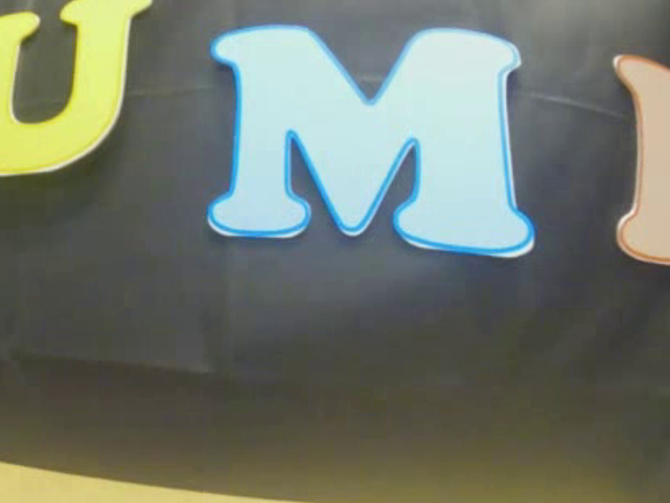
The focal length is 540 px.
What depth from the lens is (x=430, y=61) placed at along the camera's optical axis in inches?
22.47

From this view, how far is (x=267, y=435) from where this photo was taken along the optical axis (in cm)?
57.0

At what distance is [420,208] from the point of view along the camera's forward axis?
56.6cm

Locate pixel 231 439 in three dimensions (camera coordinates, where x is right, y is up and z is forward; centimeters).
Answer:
(-11.6, -24.9, 56.9)

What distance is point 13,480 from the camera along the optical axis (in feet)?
1.635

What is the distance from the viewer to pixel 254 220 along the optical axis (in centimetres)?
57.7

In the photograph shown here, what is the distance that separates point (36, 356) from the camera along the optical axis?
1.855 feet

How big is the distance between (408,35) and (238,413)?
550mm

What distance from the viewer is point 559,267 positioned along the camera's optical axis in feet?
1.885

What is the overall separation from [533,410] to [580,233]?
24.0cm

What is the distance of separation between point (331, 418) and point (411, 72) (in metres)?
0.457

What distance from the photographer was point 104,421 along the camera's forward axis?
0.565 m

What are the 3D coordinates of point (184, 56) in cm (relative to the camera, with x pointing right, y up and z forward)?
(-15.9, 27.9, 59.0)

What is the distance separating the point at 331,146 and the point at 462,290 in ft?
0.731

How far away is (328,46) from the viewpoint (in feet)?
1.923

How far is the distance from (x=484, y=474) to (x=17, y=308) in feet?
2.076

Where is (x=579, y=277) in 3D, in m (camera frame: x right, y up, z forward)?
(0.290, -0.015, 0.577)

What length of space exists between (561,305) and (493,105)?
0.259 m
